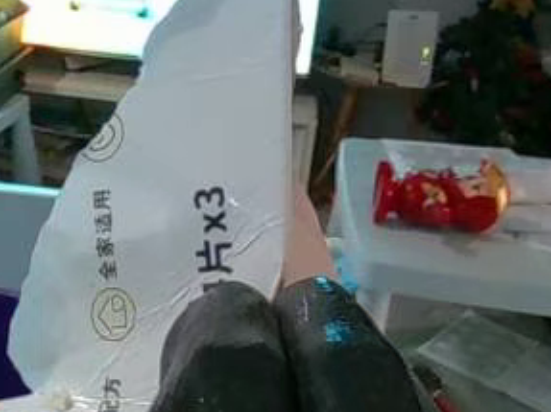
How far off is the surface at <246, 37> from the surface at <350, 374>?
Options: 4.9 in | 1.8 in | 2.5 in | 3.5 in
3.5 in
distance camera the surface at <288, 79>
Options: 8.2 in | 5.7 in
5.7 in
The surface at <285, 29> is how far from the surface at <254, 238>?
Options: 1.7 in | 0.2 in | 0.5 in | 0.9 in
1.7 in
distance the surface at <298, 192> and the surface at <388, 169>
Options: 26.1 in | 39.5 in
39.5 in
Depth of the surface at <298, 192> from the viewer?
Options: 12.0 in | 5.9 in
5.9 in
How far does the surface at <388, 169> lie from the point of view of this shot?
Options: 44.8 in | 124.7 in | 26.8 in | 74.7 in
44.8 in
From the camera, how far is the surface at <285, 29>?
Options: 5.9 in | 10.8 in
5.9 in
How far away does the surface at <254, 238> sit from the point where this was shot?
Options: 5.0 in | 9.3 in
5.0 in
